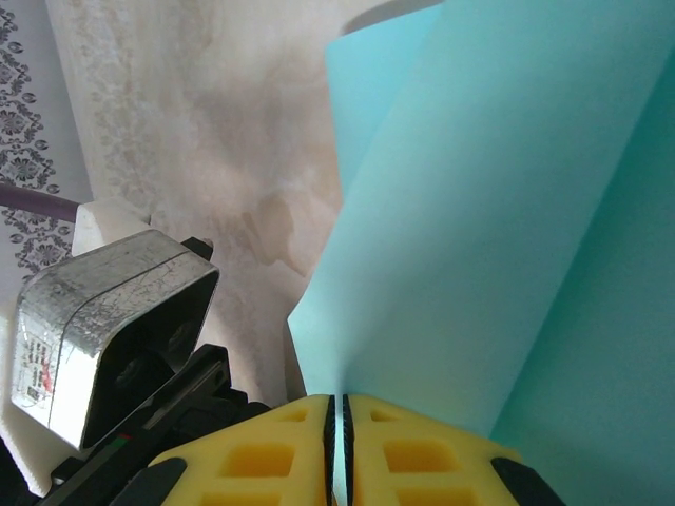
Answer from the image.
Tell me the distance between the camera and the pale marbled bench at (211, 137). 0.175m
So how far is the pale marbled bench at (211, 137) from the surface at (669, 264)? 0.163m
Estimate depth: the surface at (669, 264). 0.056m
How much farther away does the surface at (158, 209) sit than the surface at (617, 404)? 0.213m
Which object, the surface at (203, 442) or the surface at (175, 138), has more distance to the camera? the surface at (175, 138)
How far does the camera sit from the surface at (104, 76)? 0.322m
